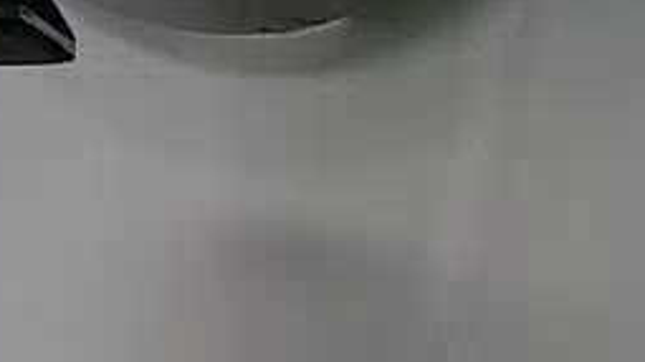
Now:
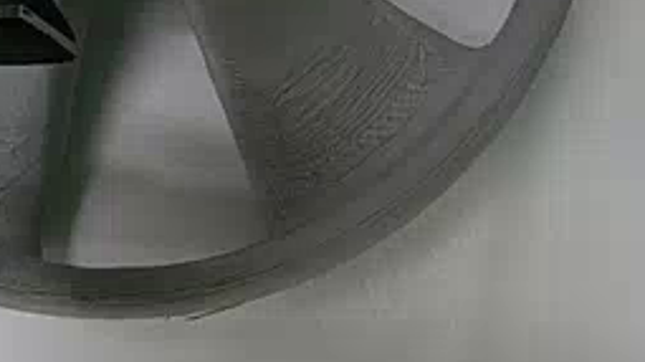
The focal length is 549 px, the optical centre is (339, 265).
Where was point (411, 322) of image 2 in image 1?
[457, 66]
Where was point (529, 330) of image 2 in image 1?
[559, 72]
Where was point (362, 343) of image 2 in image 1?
[417, 82]
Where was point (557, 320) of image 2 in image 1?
[583, 64]
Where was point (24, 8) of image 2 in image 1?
on the gripper
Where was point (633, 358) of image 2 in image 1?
out of view
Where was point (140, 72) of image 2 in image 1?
out of view
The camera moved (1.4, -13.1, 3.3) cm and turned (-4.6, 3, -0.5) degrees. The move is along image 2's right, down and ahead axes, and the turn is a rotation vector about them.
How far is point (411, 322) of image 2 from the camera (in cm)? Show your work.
Same point in image 1: (457, 66)
Lens distortion: small
Without the rotation = (457, 66) rotated by (4.6, -3, 0.5) degrees = (433, 18)
Disparity in y = 18 - 322 = -304 px
Pixels from centre = 18 - 265 = -247 px
Depth = (focal length * move down - pixels from centre * move ahead) / disparity = (549 * (-13.1) - (-247) * 3.3) / (-304) = (-7191.9 - (-815.1)) / (-304) = -6376.8 / (-304) = 21.0 cm
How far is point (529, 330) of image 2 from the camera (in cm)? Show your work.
Same point in image 1: (559, 72)
Lens distortion: small
Without the rotation = (559, 72) rotated by (4.6, -3, 0.5) degrees = (535, 27)
Disparity in y = 27 - 330 = -303 px
Pixels from centre = 27 - 265 = -238 px
Depth = (focal length * move down - pixels from centre * move ahead) / disparity = (549 * (-13.1) - (-238) * 3.3) / (-303) = (-7191.9 - (-785.4)) / (-303) = -6406.5 / (-303) = 21.1 cm
